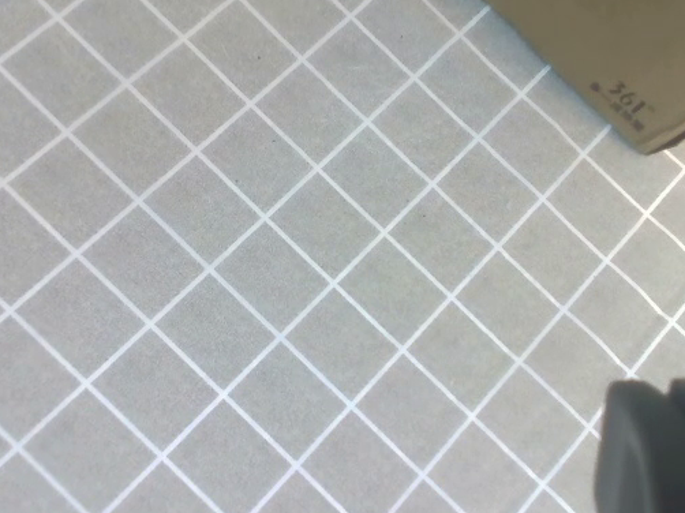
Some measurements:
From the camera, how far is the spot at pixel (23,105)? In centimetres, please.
Approximately 40.5 cm.
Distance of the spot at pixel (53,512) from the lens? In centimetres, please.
Approximately 35.7 cm.
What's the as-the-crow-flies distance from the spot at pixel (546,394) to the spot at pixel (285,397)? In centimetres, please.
Approximately 13.4 cm.
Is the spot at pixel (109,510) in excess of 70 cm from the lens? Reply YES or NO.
NO.
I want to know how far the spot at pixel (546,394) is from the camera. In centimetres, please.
Approximately 41.7 cm.
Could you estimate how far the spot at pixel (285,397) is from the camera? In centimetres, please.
Approximately 39.0 cm.
